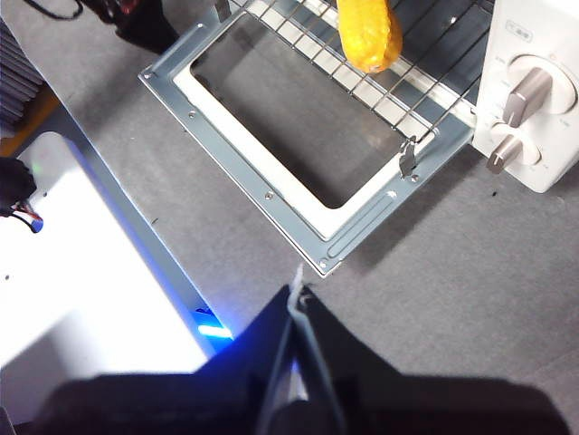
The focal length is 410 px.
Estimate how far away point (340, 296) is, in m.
0.362
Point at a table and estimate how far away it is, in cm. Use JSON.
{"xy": [488, 300], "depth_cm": 32.6}
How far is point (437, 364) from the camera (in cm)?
32.6
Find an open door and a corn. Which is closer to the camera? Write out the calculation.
Open door: at (271, 195), depth ≈ 35.8 cm
Corn: at (369, 32), depth ≈ 28.5 cm
Depths: 28.5 < 35.8
Answer: corn
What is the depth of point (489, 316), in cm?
32.2
